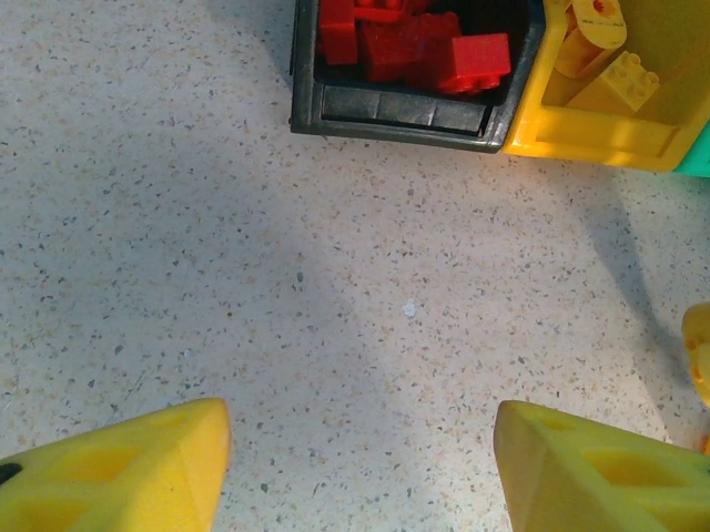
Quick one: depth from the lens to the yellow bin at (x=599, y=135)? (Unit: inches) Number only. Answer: 9.9
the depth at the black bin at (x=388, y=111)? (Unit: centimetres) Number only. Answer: 22.7
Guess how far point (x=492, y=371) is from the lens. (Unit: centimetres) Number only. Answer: 24.5
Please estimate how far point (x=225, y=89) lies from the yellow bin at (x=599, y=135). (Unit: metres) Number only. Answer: 0.221
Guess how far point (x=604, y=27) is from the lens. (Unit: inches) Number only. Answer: 11.1
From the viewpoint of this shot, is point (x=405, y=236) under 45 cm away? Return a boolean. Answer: true
